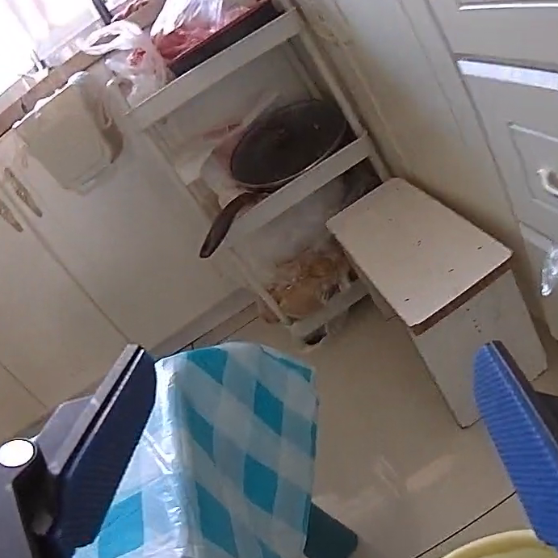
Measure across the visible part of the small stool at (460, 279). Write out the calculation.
Real size: about 17.1 cm
Edge pixels: (402, 320), (508, 248)
Apparent size = sqrt((508 - 402)^2 + (320 - 248)^2) = 128 px
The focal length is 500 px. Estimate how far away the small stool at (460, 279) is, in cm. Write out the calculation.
Depth = focal length * real size / apparent size = 500 * 17.1 / 128 = 66.8 cm
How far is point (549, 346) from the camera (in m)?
0.76
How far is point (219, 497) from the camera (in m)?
0.38
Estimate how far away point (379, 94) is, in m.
0.80
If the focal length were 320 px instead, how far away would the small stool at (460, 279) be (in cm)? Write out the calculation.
Depth = focal length * real size / apparent size = 320 * 17.1 / 128 = 42.8 cm
